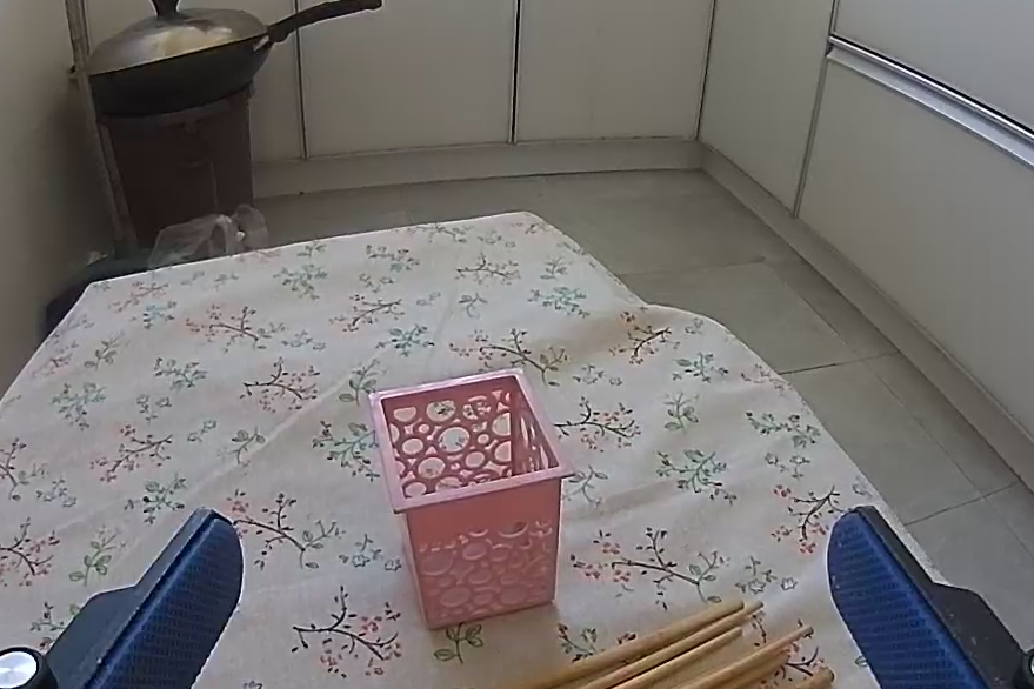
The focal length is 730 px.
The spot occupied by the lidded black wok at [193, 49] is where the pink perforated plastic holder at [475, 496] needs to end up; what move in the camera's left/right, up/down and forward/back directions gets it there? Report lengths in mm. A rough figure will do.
left by 442, up by 434, forward by 567
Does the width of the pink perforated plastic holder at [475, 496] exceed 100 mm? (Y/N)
N
